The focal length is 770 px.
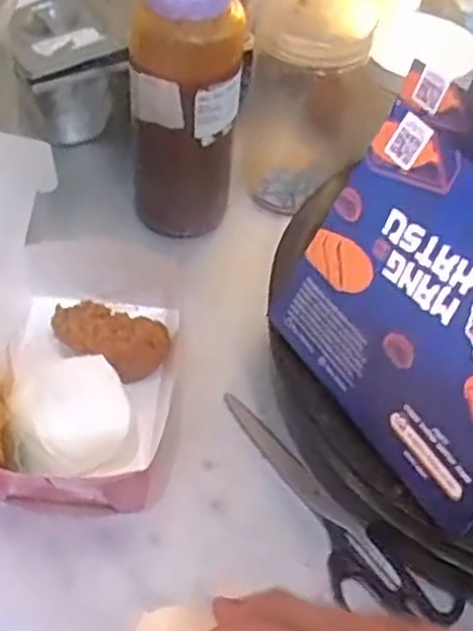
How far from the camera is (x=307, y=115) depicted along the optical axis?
68.7 centimetres

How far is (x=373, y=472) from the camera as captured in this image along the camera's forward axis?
1.521 ft

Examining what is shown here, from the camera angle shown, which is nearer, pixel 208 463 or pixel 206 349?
pixel 208 463

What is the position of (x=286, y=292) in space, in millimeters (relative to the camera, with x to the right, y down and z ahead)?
(32, -16, 508)

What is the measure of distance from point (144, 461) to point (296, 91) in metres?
0.342

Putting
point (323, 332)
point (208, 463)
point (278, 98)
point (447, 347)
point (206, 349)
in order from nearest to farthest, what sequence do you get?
1. point (447, 347)
2. point (323, 332)
3. point (208, 463)
4. point (206, 349)
5. point (278, 98)

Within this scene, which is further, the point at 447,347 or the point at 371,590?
the point at 371,590

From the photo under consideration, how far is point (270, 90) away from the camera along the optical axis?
2.184 feet

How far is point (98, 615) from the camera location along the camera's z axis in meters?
0.465

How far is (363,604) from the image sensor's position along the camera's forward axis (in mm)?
477

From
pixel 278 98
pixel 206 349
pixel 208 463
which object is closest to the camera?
pixel 208 463

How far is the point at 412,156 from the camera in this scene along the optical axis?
41.7 centimetres

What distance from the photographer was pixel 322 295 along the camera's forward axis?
1.552ft

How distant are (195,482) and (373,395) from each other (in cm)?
14.2

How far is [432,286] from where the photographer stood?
16.49 inches

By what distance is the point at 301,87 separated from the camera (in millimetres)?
656

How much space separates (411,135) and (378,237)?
0.193 ft

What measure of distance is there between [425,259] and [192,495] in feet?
0.731

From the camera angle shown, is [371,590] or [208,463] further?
[208,463]

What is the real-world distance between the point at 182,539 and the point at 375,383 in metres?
0.163

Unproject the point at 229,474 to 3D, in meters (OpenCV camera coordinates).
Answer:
(-0.006, 0.108, 0.530)

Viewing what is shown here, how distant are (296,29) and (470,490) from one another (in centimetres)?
34.7

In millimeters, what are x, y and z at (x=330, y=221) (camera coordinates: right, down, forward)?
(56, -57, 466)
